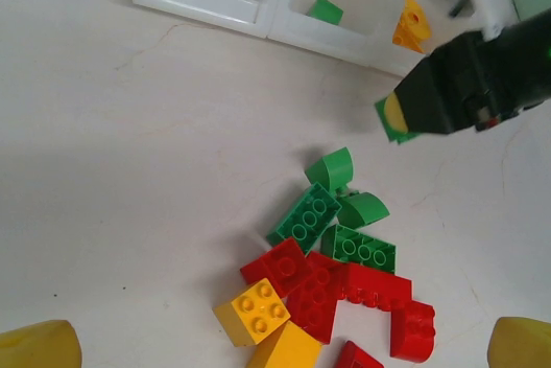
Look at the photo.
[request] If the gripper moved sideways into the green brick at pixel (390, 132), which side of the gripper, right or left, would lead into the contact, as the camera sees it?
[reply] right
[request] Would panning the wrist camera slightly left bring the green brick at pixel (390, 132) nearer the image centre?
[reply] no
